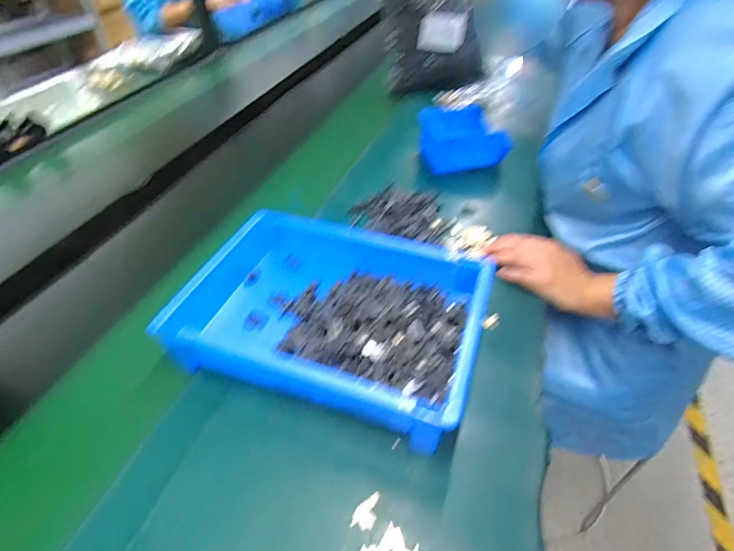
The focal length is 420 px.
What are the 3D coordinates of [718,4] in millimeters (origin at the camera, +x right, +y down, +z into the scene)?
(321, -247, 384)

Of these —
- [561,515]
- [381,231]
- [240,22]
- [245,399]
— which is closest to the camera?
[245,399]

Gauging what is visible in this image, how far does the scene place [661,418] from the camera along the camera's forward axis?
0.631 metres

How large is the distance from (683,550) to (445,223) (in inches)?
37.88

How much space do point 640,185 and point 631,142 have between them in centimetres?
4.9

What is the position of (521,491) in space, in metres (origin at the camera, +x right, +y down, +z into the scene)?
(0.129, 0.180, 0.350)

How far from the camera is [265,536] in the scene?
13.12 inches

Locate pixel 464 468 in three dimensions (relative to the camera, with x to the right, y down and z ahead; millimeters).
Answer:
(87, 170, 371)

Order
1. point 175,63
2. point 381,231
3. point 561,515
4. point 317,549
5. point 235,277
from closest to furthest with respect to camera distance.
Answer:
point 317,549
point 235,277
point 381,231
point 561,515
point 175,63

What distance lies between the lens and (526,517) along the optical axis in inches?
13.33

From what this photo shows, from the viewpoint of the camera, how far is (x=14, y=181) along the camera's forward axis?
32.05 inches

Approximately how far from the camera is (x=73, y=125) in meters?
0.932

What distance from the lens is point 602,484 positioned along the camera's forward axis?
1058 mm

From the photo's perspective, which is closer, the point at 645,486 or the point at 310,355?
the point at 310,355

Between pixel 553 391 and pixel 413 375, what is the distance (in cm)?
34.0

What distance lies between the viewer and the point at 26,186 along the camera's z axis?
82.1cm

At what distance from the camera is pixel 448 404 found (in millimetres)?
348

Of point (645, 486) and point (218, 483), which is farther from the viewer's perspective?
point (645, 486)

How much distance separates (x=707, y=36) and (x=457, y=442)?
43.1 cm

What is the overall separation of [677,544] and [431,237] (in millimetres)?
959

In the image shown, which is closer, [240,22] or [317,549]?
[317,549]

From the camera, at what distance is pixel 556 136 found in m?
0.601

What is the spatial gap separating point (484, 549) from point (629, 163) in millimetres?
423
